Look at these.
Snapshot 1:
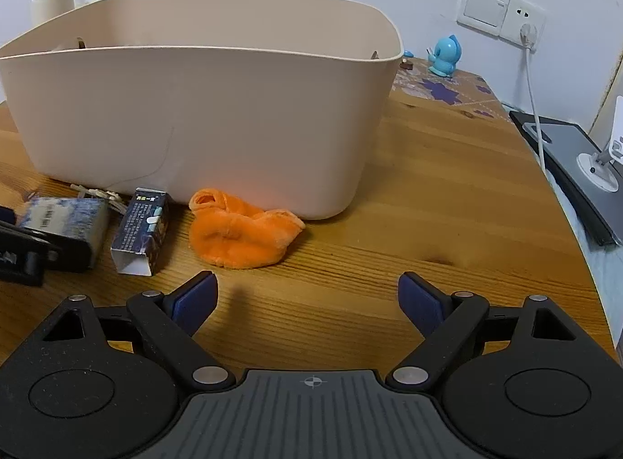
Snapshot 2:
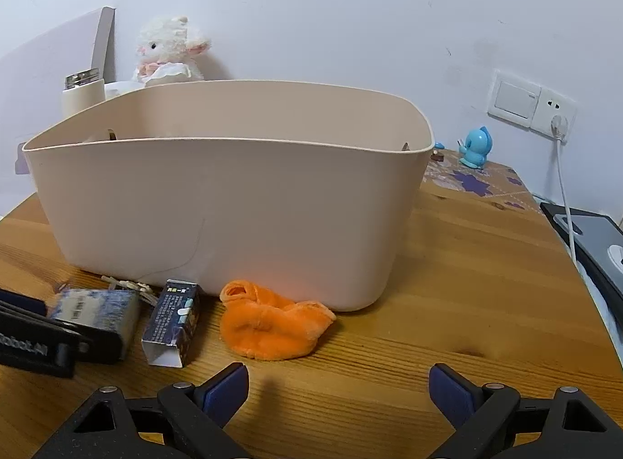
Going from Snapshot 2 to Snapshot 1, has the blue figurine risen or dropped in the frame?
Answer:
risen
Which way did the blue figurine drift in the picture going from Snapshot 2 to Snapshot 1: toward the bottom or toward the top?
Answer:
toward the top
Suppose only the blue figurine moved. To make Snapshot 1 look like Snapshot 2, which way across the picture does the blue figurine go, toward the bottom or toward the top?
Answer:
toward the bottom
